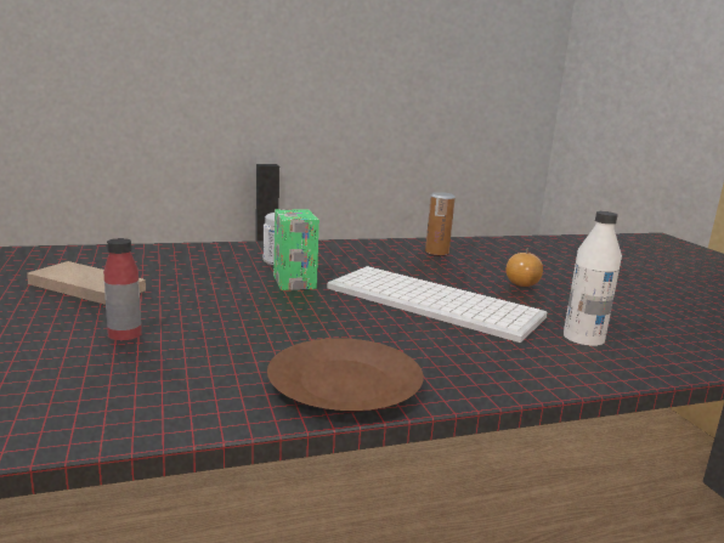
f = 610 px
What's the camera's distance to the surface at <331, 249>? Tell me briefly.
I'd estimate 1.35 m.
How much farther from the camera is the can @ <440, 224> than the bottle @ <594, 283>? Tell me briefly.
Depth difference is 0.42 m.
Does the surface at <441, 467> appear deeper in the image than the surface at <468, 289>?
yes
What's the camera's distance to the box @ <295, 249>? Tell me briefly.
I'd say 1.06 m.
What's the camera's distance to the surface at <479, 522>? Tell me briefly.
Approximately 1.68 m.
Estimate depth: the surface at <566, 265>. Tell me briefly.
I'd estimate 1.34 m.
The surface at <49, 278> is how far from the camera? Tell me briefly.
The depth is 1.01 m.
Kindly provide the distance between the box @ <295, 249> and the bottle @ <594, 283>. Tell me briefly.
About 0.49 m, straight-line.
